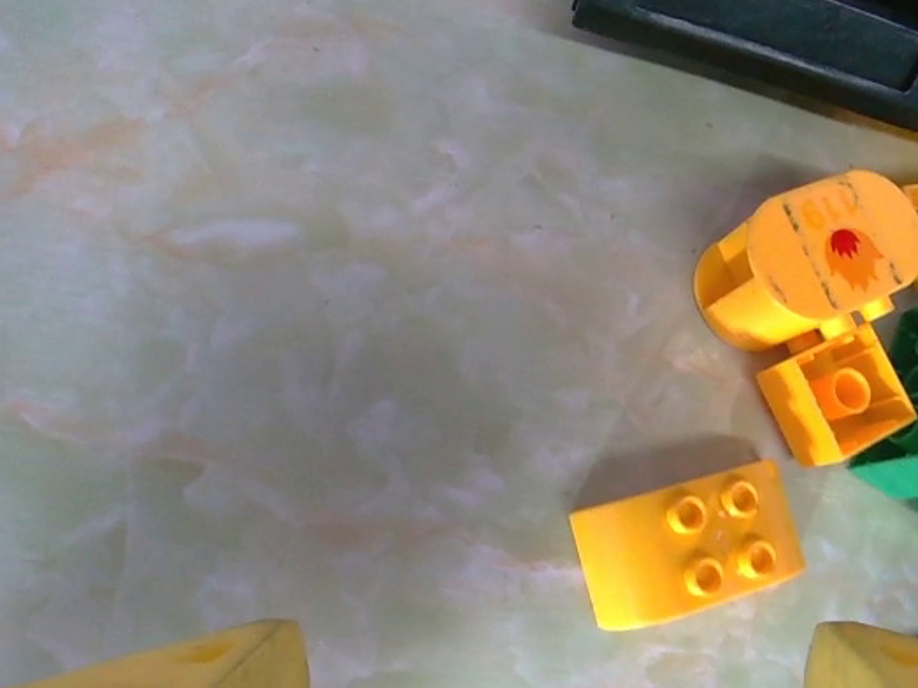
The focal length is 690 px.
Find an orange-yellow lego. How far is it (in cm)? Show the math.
Position in the image: (688, 543)
Edge pixels: (584, 576), (791, 520)
Size in the image = sqrt((791 - 584)^2 + (576 - 520)^2) = 214 px
Real size ≈ 5.7 cm
Distance from the camera = focal length * real size / size in the image = 690 * 5.7 / 214 = 18.4 cm
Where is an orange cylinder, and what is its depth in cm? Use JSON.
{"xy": [811, 258], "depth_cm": 19.1}
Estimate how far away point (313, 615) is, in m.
0.165
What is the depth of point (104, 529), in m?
0.157
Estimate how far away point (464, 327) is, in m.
0.192
